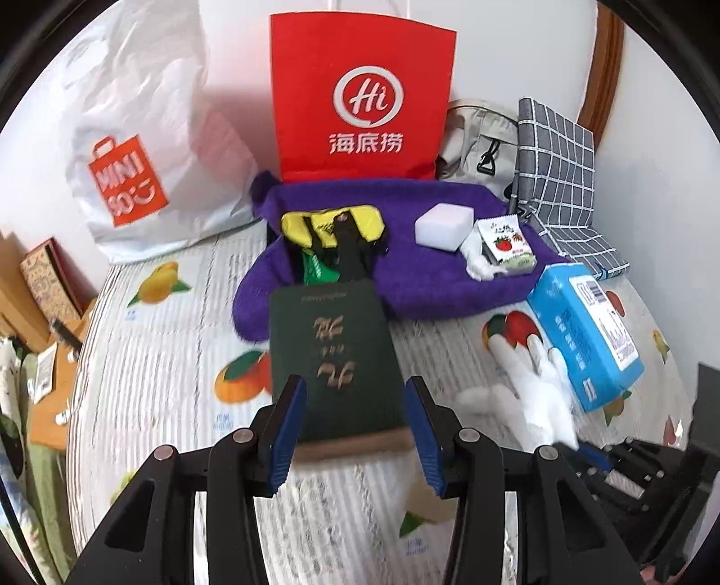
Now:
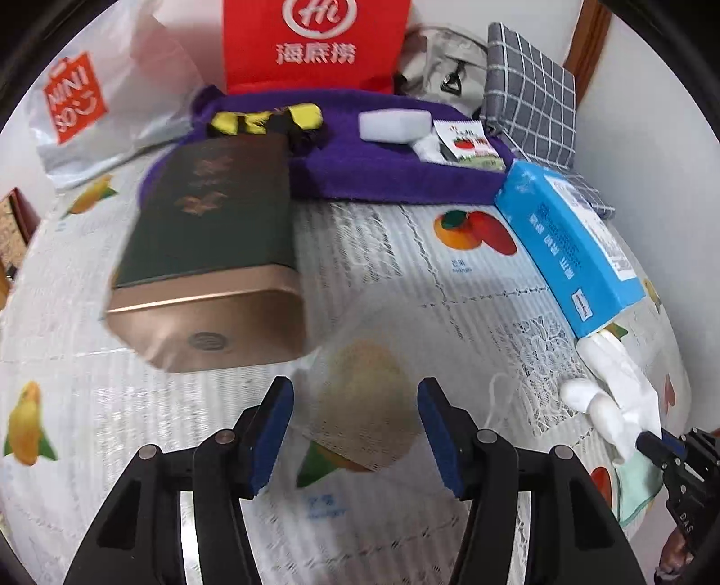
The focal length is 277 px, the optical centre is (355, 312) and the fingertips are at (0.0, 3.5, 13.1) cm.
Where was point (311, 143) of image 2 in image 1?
[374, 251]
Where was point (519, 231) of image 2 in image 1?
[545, 326]
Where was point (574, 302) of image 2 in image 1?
[585, 387]
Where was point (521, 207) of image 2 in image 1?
[549, 308]
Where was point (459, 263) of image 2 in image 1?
[501, 369]
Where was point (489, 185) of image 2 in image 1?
[524, 288]
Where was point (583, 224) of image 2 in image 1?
[597, 323]
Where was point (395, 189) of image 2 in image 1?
[453, 309]
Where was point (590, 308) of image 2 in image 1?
[595, 393]
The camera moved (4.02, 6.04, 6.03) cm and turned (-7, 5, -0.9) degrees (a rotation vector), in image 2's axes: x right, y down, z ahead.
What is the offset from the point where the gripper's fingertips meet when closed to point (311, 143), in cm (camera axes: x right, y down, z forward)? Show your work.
In image 1: (374, 251)
Lens distortion: too large to triangulate
Depth by eye ≈ 22.7 cm
Right of the camera ≈ -4.2 cm
Down from the camera ≈ -16.3 cm
Offset = (right, down, depth) - fingertips = (-4.2, -16.3, 22.7) - (0.0, 3.5, 13.1) = (-4.2, -19.8, 9.6) cm
Between the fingers? no
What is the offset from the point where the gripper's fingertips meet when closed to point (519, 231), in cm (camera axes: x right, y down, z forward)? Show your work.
In image 1: (545, 326)
Lens distortion: too large to triangulate
Depth by eye ≈ 21.3 cm
Right of the camera ≈ 14.9 cm
Down from the camera ≈ -7.4 cm
Offset = (right, down, depth) - fingertips = (14.9, -7.4, 21.3) - (0.0, 3.5, 13.1) = (14.9, -10.9, 8.2) cm
Between the fingers? no
